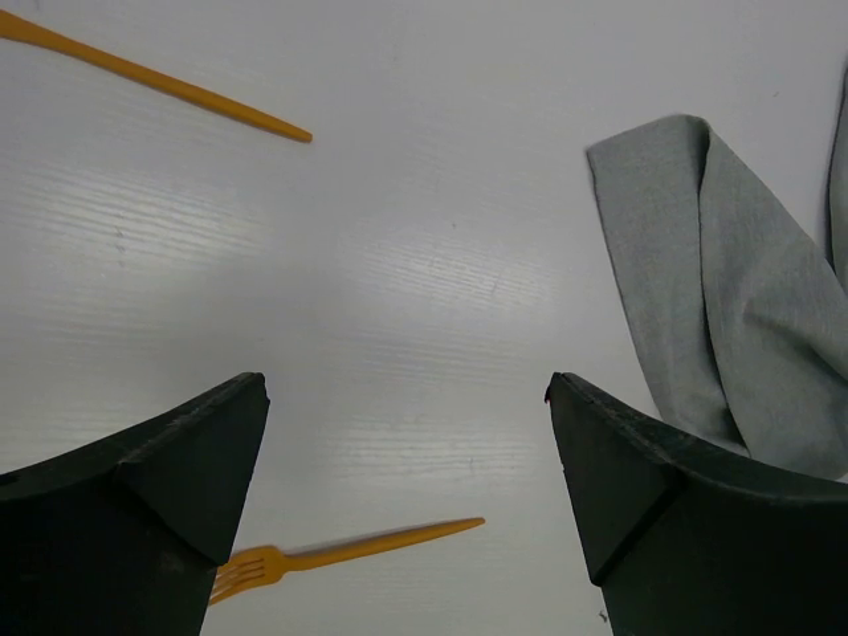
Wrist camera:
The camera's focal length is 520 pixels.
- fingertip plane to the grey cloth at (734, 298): 18 centimeters
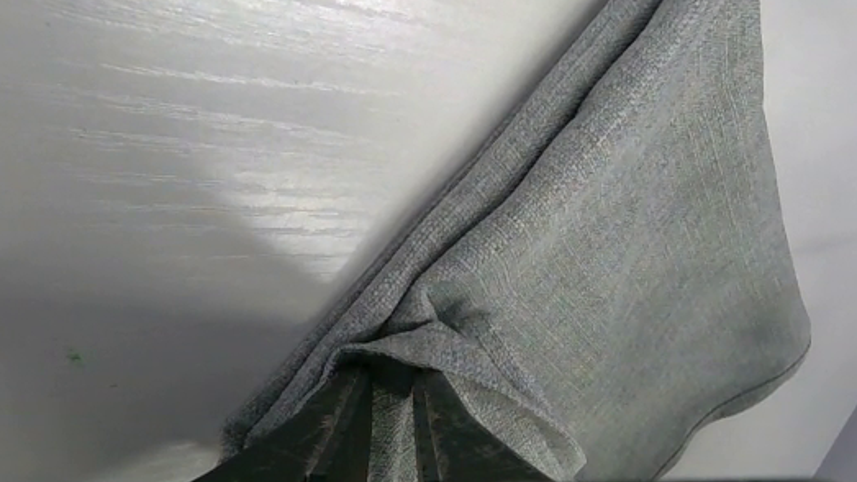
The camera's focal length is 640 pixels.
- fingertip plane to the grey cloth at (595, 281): 5 centimeters
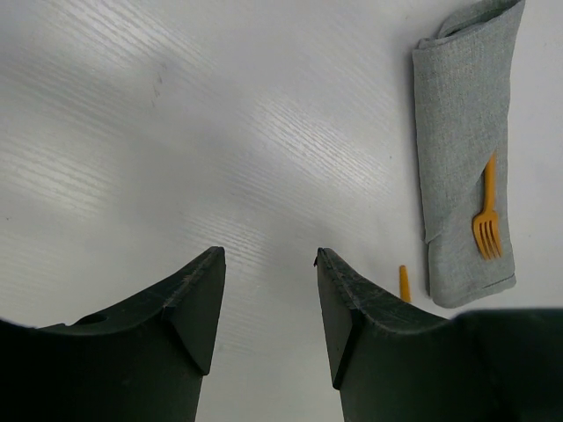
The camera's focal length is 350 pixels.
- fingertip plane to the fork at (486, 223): 12 centimeters
